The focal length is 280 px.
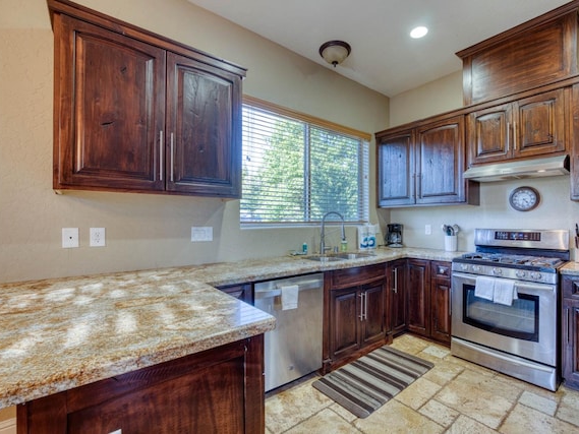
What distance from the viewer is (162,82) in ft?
5.79

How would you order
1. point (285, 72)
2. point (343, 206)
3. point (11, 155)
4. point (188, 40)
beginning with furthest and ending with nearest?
1. point (343, 206)
2. point (285, 72)
3. point (188, 40)
4. point (11, 155)

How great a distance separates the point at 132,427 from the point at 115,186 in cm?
125

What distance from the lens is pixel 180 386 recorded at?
3.05ft

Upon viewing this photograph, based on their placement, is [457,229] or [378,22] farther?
[457,229]

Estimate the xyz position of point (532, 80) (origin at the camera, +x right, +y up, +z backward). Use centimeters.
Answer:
(222, 125, -270)

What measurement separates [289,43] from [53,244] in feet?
8.62

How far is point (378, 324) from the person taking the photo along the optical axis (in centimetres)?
284

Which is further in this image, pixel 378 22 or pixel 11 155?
pixel 378 22

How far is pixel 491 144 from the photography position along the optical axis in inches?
112

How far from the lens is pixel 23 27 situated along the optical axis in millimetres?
1643

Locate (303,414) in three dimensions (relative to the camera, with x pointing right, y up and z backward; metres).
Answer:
(0.09, -1.31, -1.90)

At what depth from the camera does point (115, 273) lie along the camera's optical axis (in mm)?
1872

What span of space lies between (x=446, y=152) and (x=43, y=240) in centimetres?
365

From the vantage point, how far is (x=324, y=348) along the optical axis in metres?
2.35

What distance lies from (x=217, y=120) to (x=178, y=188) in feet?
1.84

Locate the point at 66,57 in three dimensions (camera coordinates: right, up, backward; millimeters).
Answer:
(-1188, 851, -1471)

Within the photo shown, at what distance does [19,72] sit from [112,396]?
193 centimetres

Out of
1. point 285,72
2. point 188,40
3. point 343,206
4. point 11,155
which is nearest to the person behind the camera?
point 11,155

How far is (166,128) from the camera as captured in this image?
5.85ft

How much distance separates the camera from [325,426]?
1.80m

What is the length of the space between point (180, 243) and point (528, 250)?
3222 mm

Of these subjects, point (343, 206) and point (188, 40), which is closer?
point (188, 40)
